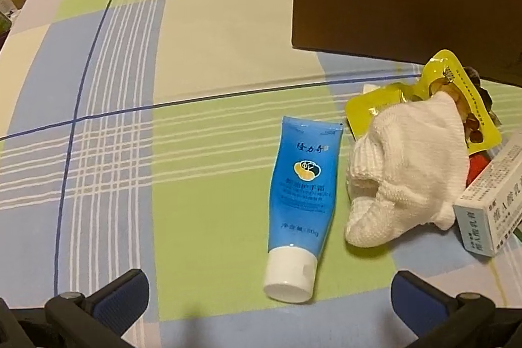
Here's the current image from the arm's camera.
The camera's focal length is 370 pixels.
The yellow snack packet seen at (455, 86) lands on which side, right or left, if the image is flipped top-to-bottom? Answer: right
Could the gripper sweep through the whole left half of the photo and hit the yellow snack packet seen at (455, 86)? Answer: no
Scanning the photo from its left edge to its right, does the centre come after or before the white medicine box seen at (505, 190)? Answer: before
